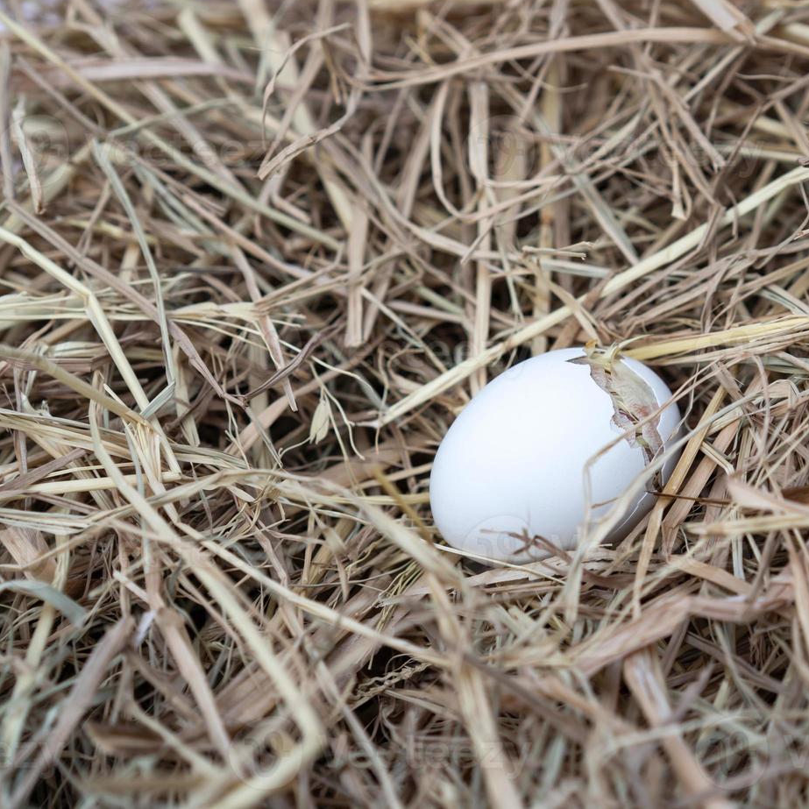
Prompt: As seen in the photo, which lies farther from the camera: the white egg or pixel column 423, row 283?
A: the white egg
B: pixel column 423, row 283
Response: B

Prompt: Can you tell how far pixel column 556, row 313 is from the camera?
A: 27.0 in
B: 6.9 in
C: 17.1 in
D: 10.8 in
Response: D

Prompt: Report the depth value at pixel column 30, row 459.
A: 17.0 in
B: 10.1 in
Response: B

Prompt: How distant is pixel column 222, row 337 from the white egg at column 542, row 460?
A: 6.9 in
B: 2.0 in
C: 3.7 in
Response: C

